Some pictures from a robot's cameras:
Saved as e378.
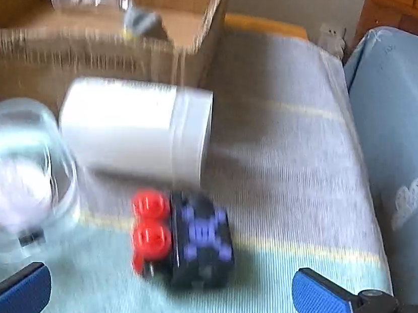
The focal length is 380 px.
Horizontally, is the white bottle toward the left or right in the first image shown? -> Left.
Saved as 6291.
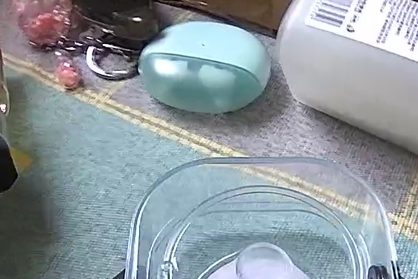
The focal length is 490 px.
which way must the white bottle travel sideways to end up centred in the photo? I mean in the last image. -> Left.
